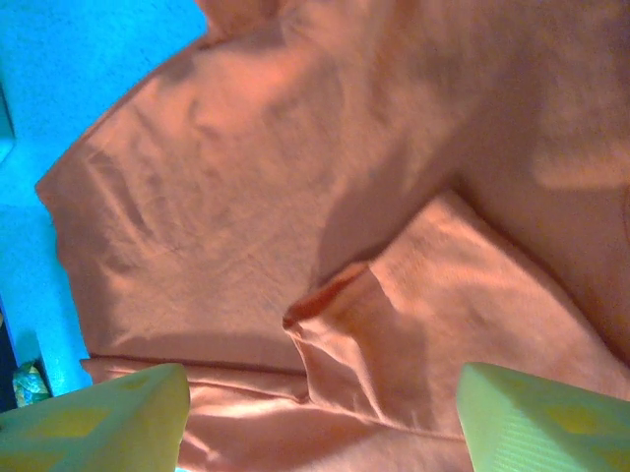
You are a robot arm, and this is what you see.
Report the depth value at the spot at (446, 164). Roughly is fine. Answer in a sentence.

Relative to the camera, the spot at (446, 164) sits at a depth of 7in.

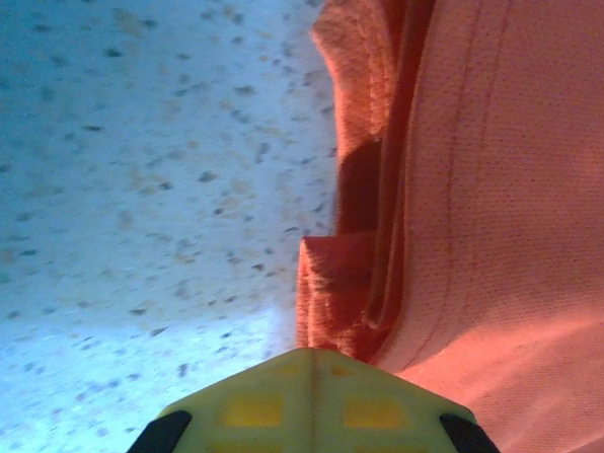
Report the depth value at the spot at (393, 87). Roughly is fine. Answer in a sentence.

Relative to the camera, the spot at (393, 87) sits at a depth of 3in.

